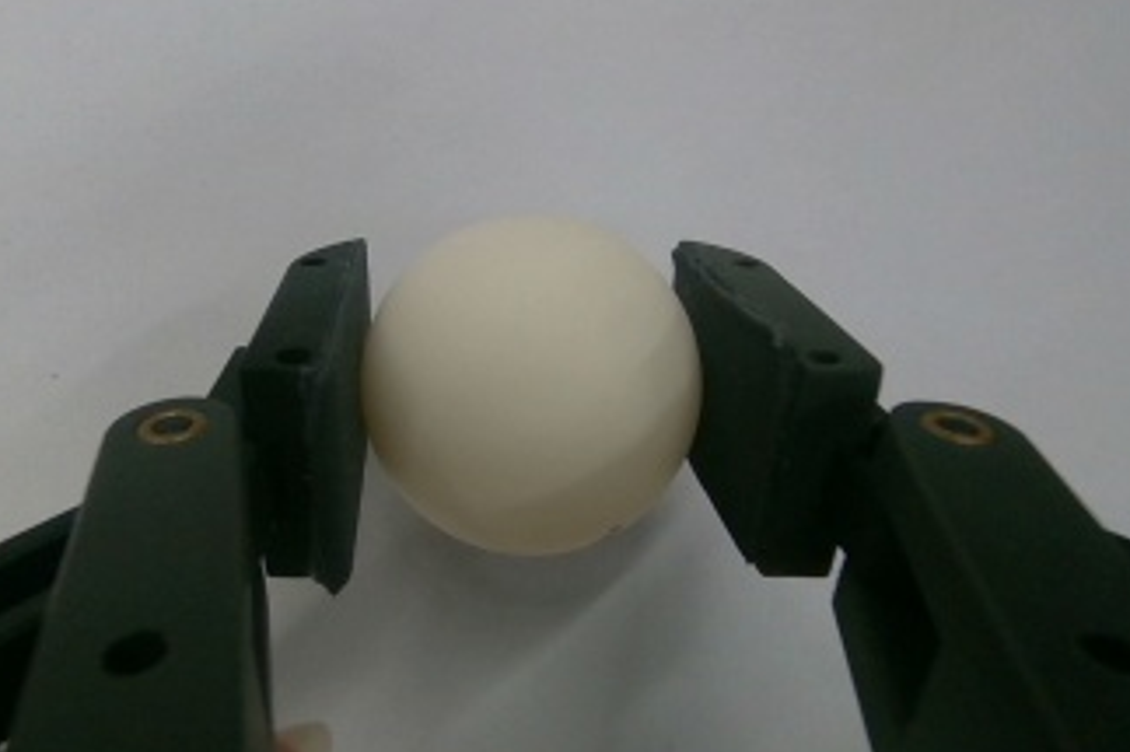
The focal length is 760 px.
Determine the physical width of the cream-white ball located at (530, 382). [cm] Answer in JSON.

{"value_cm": 3.6}

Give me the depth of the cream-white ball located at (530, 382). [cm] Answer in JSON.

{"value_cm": 7.3}

